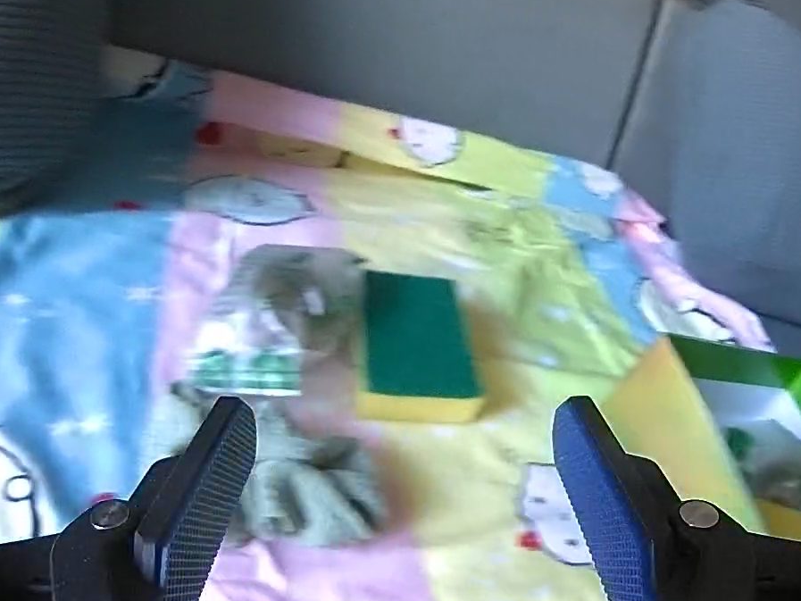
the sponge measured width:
5.8 cm
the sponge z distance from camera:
28.4 cm
